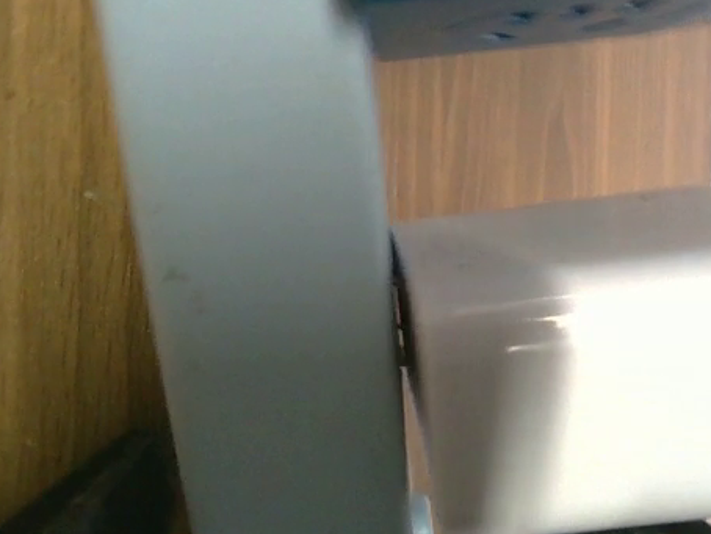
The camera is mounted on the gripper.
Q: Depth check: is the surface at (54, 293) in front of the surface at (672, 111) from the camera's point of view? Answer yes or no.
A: yes
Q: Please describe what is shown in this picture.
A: The picture is a blurry close-up of a smooth pale grey bar running from top to bottom, with a glossy whitish box-like object to its right, a dark bluish object at the top, and brown wood-grained surfaces behind them.
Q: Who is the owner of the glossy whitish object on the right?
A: The photo cannot show its owner.
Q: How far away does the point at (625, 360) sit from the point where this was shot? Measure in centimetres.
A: 5.9 cm
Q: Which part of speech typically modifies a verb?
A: An adverb typically modifies a verb.
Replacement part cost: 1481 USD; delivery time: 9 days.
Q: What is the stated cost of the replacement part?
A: The stated cost of the replacement part is 1481 USD.
